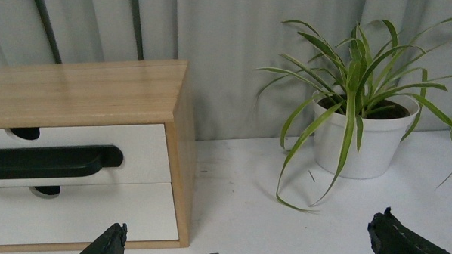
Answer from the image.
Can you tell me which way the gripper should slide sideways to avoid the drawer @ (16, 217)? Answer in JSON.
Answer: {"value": "right"}
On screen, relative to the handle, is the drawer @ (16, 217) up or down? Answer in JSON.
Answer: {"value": "down"}
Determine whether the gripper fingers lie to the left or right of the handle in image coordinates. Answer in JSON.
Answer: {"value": "right"}
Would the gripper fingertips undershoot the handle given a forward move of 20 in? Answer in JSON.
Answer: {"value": false}
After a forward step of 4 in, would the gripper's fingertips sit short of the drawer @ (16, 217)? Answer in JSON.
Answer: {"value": true}
